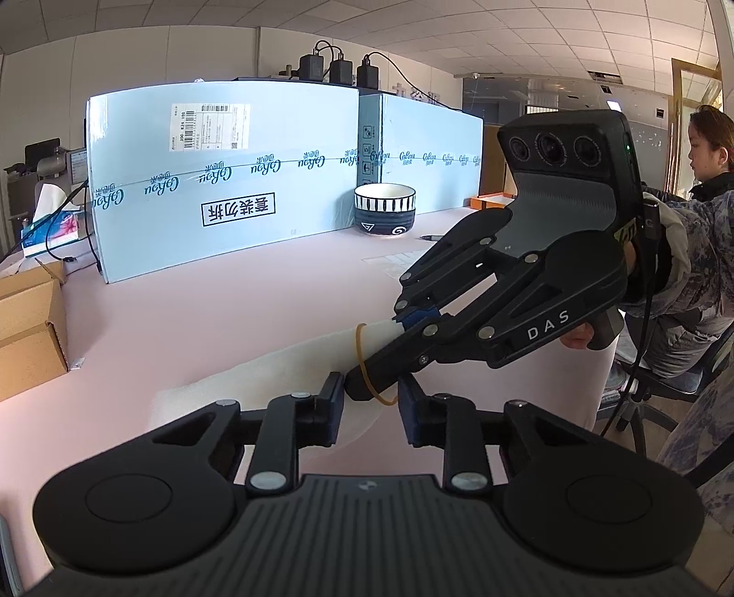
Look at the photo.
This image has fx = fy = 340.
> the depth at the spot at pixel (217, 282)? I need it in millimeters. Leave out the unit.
415
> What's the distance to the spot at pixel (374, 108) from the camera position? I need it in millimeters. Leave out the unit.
634
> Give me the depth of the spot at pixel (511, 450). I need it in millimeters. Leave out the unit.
80
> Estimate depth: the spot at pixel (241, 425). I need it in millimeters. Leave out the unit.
92
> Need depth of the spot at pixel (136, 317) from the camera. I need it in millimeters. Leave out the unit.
323
